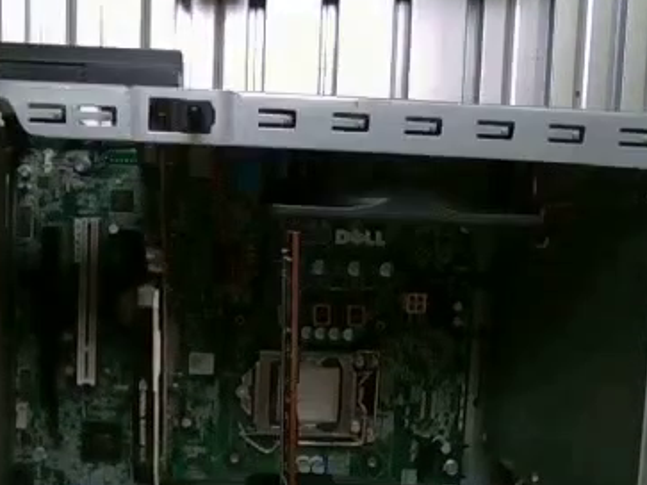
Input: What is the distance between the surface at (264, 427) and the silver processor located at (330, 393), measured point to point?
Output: 3.9 centimetres
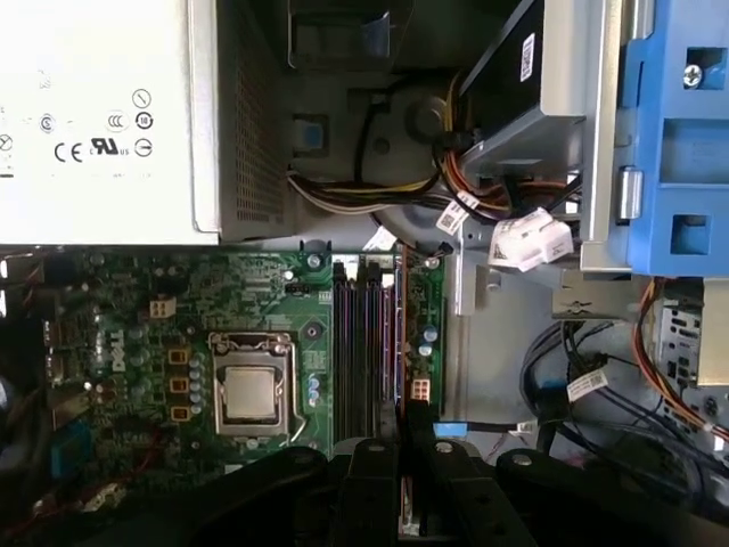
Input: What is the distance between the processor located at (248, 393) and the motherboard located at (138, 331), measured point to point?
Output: 7.7 centimetres
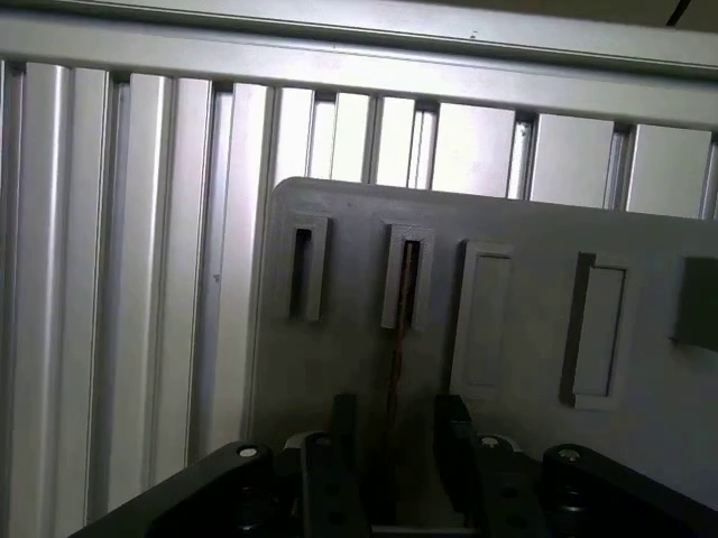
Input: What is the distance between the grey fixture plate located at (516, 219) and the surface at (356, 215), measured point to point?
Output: 6.0 centimetres
